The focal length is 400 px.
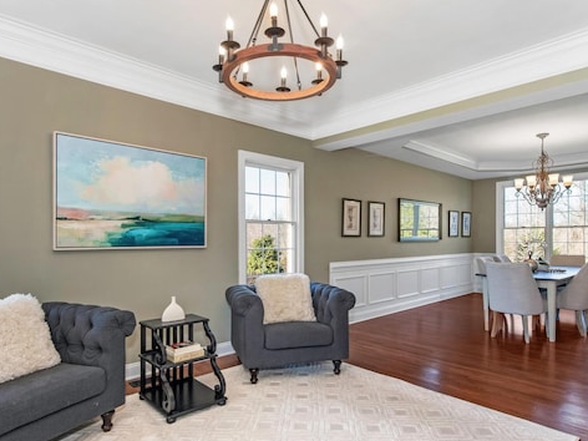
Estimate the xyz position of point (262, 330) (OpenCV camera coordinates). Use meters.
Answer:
(-0.27, 0.93, 3.28)

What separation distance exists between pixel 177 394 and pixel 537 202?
5.53 metres

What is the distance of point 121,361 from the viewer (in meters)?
2.44

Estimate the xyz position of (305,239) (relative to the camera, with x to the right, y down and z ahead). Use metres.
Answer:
(0.14, 0.25, 4.96)

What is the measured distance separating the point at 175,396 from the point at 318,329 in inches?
50.4

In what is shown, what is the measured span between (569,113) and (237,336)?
4598 millimetres

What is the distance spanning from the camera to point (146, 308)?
3.45m

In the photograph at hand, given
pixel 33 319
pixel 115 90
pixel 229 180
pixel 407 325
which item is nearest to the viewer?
pixel 33 319

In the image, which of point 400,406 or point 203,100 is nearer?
point 400,406

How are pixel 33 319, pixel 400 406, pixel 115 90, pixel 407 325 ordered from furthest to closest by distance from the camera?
pixel 407 325 → pixel 115 90 → pixel 400 406 → pixel 33 319

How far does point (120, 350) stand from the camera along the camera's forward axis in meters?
2.43

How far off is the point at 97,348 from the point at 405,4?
2.87 meters

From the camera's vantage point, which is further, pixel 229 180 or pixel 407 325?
pixel 407 325

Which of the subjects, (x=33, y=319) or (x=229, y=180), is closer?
(x=33, y=319)

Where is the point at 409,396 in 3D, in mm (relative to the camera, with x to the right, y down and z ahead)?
(879, 1352, 3000)

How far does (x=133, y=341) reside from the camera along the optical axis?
11.2 ft

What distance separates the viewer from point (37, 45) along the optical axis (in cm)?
290

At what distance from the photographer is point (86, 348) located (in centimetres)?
238

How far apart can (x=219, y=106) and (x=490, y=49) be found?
7.94 feet

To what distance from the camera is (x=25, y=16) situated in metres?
2.68

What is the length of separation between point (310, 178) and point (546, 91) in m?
2.59

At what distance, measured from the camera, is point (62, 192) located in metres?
3.00

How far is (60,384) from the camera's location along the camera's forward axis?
82.3 inches
